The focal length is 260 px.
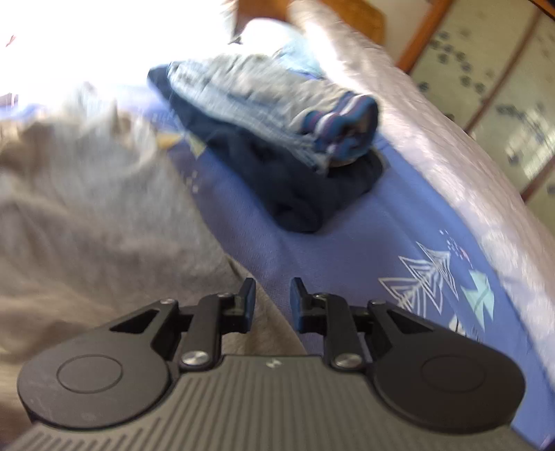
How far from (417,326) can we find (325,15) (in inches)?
52.18

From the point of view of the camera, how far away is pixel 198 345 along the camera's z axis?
6.2 cm

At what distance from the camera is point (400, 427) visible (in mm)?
32

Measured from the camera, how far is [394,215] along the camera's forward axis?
302 millimetres

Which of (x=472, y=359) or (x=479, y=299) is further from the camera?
(x=479, y=299)

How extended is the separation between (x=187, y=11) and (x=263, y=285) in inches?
30.33

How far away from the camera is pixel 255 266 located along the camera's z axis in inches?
6.74

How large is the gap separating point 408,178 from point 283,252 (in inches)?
13.87

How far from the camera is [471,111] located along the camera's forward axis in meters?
1.379

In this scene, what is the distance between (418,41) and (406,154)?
188.1 centimetres

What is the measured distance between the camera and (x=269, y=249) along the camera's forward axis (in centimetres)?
18.6

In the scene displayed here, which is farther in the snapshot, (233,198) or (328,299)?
(233,198)

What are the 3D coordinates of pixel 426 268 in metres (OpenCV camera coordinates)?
(0.177, 0.052, 0.253)

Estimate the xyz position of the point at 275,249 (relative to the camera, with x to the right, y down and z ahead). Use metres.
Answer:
(0.004, 0.020, 0.189)

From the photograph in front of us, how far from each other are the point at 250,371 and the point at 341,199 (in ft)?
0.775

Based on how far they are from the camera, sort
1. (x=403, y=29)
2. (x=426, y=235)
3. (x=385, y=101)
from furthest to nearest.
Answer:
(x=403, y=29)
(x=385, y=101)
(x=426, y=235)

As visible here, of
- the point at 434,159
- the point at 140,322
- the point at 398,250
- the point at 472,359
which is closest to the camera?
the point at 472,359

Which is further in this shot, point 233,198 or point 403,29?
point 403,29

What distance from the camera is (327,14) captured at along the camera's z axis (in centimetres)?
92.6

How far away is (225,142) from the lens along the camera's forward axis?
23.9 cm

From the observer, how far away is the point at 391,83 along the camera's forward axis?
0.960 meters

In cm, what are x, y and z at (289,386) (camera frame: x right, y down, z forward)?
(0.4, 3.5, 4.7)

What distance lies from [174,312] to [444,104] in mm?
2233
